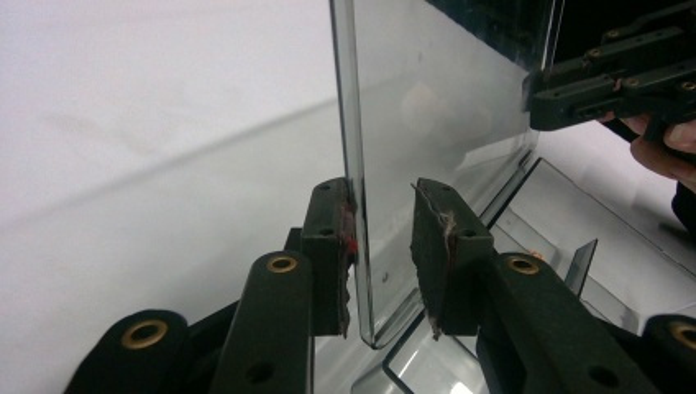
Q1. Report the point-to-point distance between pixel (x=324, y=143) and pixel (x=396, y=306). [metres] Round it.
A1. 0.14

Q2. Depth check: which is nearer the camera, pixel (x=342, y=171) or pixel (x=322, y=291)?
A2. pixel (x=322, y=291)

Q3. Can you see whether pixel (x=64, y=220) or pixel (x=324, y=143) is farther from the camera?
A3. pixel (x=324, y=143)

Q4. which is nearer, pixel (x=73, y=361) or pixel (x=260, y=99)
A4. pixel (x=73, y=361)

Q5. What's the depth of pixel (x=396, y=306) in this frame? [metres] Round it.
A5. 0.12

